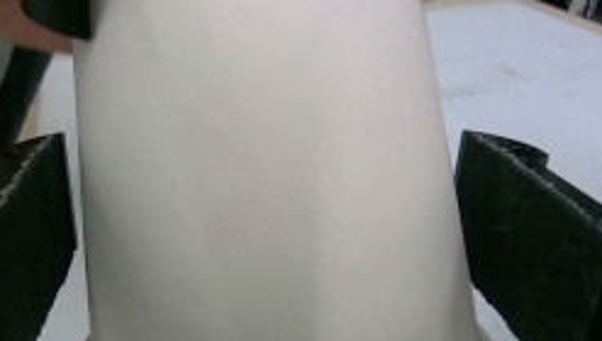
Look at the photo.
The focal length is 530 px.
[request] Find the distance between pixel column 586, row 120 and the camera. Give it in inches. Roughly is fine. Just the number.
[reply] 16
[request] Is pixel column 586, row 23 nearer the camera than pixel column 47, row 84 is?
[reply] no
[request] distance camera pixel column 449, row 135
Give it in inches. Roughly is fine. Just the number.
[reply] 15
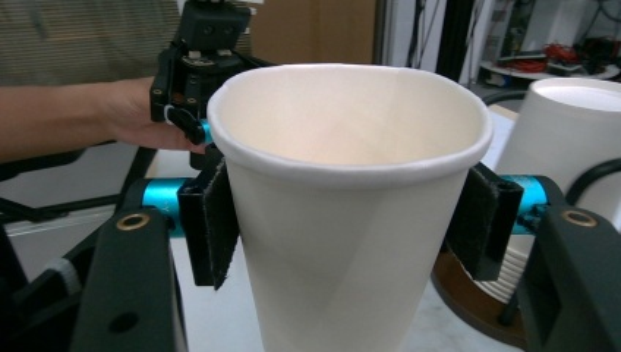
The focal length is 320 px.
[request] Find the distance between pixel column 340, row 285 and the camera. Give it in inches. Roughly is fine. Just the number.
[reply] 3
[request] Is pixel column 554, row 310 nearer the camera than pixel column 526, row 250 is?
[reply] yes
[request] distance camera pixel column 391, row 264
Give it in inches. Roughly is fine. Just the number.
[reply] 3
